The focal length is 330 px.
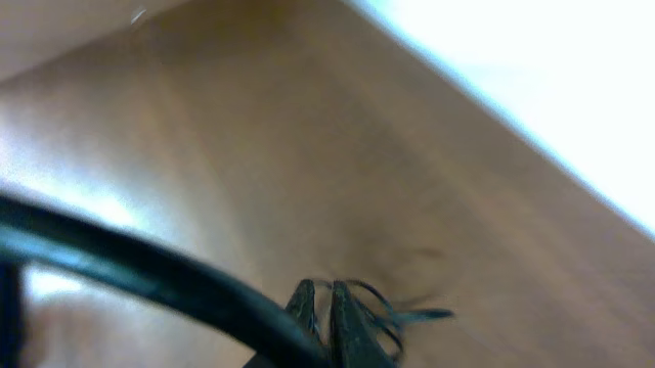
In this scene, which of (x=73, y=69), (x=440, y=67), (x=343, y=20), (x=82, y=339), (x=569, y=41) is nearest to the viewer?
(x=569, y=41)

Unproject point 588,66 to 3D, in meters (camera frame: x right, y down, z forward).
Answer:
(0.289, -0.126, 0.360)

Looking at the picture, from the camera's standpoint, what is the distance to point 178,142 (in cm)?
57.3

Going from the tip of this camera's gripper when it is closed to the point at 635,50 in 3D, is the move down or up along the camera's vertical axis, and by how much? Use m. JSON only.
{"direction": "up", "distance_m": 0.162}

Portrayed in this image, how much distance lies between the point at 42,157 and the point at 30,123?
4.67 inches

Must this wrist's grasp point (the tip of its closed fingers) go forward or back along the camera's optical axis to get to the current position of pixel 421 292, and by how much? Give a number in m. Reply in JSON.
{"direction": "forward", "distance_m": 0.298}

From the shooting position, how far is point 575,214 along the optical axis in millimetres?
416

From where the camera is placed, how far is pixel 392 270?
0.411 metres

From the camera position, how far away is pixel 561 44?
0.374 meters

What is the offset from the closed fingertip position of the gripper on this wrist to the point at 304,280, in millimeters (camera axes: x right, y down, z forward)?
(-25, 88, 319)

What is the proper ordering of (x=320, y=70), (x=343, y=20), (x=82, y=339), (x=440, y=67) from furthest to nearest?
1. (x=343, y=20)
2. (x=320, y=70)
3. (x=440, y=67)
4. (x=82, y=339)

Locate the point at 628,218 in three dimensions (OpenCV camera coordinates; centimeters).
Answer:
(37.3, 4.4, 40.3)

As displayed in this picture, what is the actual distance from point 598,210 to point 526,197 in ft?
0.270

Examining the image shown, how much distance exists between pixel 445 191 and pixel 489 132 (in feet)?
0.414

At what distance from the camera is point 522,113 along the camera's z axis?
0.472 metres

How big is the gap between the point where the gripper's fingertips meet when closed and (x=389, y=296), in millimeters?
327

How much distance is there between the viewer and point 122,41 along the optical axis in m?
0.763

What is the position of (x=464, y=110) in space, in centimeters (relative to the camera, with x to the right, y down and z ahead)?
(22.0, -11.3, 52.4)

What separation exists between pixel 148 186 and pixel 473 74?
0.545m

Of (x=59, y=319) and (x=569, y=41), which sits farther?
(x=59, y=319)

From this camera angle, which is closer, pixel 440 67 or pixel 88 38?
pixel 440 67

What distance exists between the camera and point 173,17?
2.579 feet

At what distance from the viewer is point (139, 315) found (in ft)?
1.395

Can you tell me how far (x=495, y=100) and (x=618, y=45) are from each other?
18.2cm

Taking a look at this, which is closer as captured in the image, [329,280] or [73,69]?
[329,280]

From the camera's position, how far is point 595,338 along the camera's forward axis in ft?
1.134

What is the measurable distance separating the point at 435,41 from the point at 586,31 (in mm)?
241
